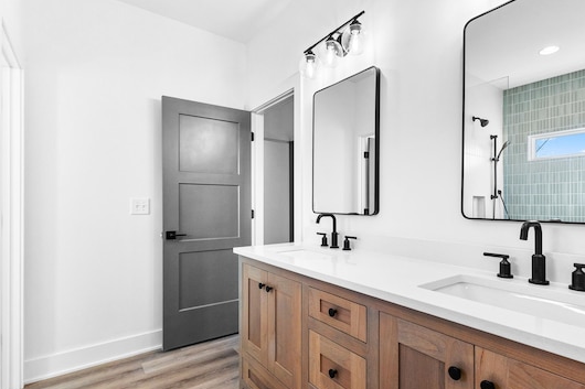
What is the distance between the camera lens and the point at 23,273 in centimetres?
221

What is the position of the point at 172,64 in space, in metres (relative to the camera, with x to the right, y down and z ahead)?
(-0.99, -1.09, 2.85)

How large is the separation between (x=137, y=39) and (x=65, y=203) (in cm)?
138

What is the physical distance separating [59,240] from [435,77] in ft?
8.52

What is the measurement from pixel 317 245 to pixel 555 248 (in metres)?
1.34

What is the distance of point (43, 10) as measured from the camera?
2.39 meters

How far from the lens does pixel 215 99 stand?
3046 mm

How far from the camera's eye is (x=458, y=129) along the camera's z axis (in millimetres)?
1361

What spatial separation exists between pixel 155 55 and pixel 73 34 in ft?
1.76

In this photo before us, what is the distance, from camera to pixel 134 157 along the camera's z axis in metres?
2.66

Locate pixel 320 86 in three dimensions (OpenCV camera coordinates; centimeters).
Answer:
(20, -72, 221)

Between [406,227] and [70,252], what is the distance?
231cm

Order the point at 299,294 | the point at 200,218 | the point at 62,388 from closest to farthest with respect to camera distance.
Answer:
the point at 299,294
the point at 62,388
the point at 200,218

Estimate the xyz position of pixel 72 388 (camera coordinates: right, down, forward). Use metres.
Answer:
(-1.40, 1.25, 2.13)

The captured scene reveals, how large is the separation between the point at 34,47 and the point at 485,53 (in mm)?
2747

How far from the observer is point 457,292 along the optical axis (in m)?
1.14

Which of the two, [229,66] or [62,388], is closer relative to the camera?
[62,388]

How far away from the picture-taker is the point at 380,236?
1.71m

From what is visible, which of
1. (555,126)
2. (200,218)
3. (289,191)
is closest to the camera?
(555,126)

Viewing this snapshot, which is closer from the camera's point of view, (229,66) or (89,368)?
(89,368)

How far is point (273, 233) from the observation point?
464 centimetres

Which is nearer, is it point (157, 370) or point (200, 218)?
point (157, 370)

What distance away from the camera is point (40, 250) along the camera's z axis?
231 centimetres
